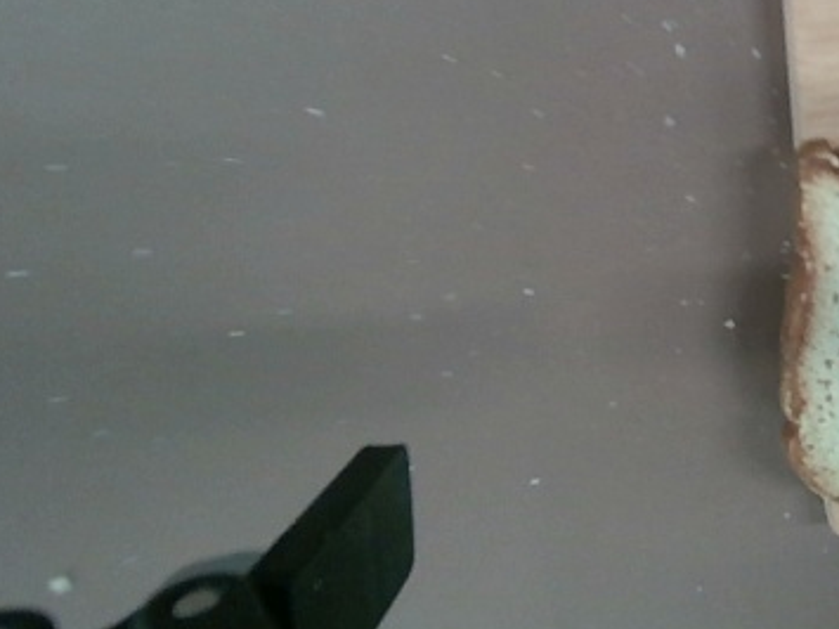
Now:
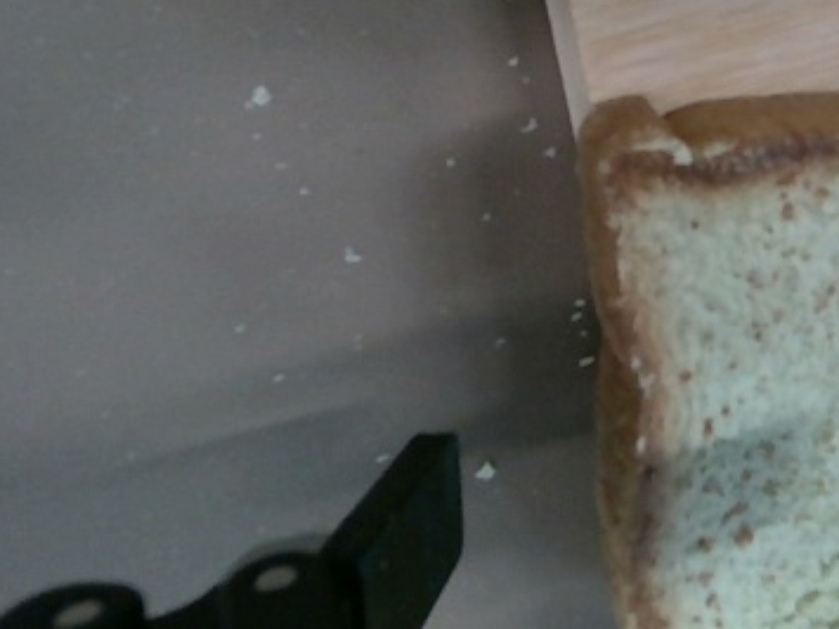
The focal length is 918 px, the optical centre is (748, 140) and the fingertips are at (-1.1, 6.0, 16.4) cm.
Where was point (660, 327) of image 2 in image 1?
[818, 239]
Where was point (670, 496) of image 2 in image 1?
[815, 329]
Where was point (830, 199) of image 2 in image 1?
out of view
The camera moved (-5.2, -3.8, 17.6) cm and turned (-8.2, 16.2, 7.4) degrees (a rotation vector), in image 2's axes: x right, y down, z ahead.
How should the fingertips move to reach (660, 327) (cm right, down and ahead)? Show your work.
Same point in image 1: (818, 239)
Lens distortion: small
With the camera's turn undone = (818, 239) rotated by (8.2, -16.2, -7.4) degrees = (560, 114)
Shift in y = 114 - 327 = -213 px
Pixels from centre = 114 - 140 = -26 px
Depth = (focal length * move down - pixels from centre * move ahead) / shift = (918 * (-3.8) - (-26) * 17.6) / (-213) = (-3488.4 - (-457.6)) / (-213) = -3030.8 / (-213) = 14.2 cm
Right of the camera = (x - centre x) * depth / focal length = (660 - 748) * 14.2 / 918 = -1.4 cm
Down from the camera = (y - centre y) * depth / focal length = (327 - 140) * 14.2 / 918 = 2.9 cm
Offset = (right, down, depth) - fingertips = (-1.4, 2.9, 14.2) - (-1.1, 6.0, 16.4) = (-0.3, -3.1, -2.2) cm
Between the fingers? no
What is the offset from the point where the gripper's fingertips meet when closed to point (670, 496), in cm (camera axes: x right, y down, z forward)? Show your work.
Same point in image 1: (815, 329)
Lens distortion: small
With the camera's turn undone = (815, 329) rotated by (8.2, -16.2, -7.4) degrees = (569, 203)
Shift in y = 203 - 496 = -293 px
Pixels from centre = 203 - 140 = 63 px
Depth = (focal length * move down - pixels from centre * move ahead) / shift = (918 * (-3.8) - 63 * 17.6) / (-293) = (-3488.4 - 1108.8) / (-293) = -4597.2 / (-293) = 15.7 cm
Right of the camera = (x - centre x) * depth / focal length = (670 - 748) * 15.7 / 918 = -1.3 cm
Down from the camera = (y - centre y) * depth / focal length = (496 - 140) * 15.7 / 918 = 6.1 cm
Offset = (right, down, depth) - fingertips = (-1.3, 6.1, 15.7) - (-1.1, 6.0, 16.4) = (-0.2, 0.1, -0.7) cm
Between the fingers? yes
